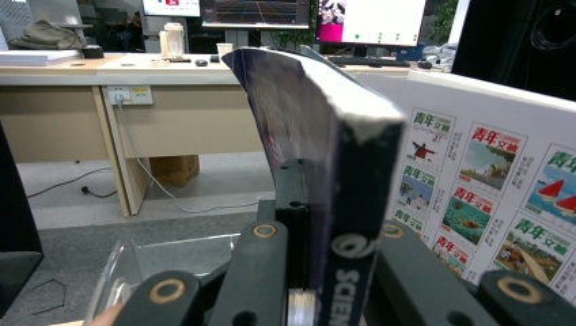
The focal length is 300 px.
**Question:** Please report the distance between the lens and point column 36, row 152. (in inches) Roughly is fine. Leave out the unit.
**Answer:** 50

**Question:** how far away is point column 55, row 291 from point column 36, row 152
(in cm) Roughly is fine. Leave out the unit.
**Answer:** 60

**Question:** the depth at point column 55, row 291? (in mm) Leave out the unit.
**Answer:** 1090

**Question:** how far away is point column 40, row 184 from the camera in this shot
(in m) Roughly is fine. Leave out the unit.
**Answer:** 1.74

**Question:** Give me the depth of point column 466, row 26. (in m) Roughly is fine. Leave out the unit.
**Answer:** 1.15

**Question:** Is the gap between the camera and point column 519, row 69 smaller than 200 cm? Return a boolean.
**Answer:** True

